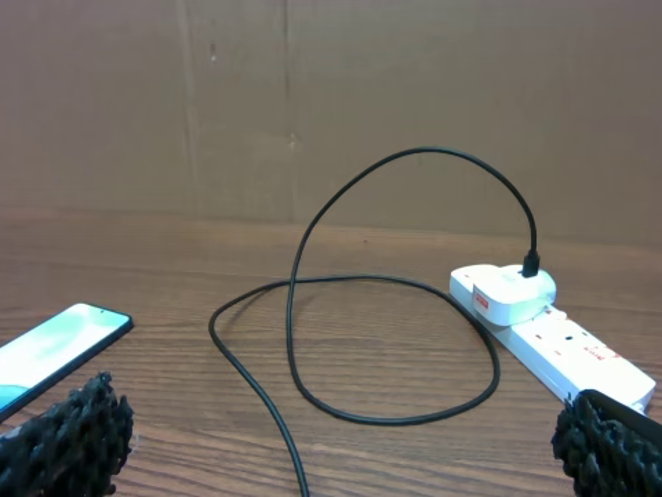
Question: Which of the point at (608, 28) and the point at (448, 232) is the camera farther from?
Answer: point at (448, 232)

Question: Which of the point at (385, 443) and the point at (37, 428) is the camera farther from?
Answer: point at (385, 443)

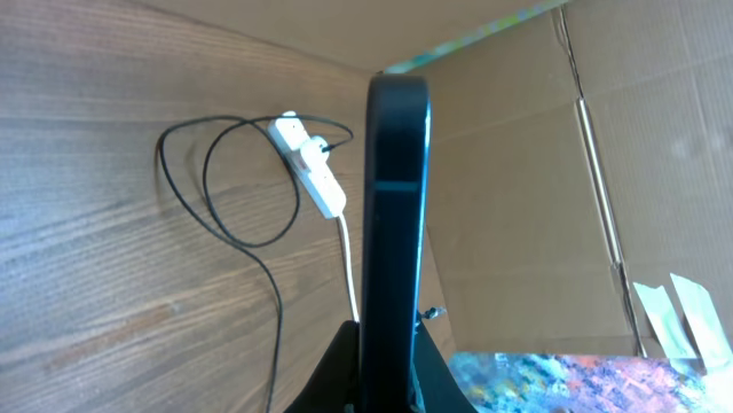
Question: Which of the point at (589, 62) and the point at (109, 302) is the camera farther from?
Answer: point at (589, 62)

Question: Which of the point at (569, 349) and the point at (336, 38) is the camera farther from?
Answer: point at (569, 349)

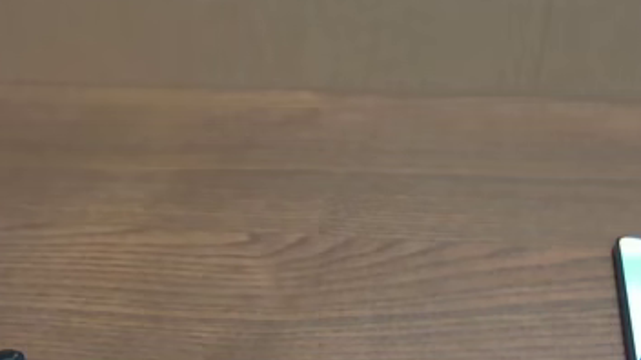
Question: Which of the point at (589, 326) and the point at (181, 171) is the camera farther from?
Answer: point at (181, 171)

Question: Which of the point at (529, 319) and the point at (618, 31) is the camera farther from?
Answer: point at (618, 31)

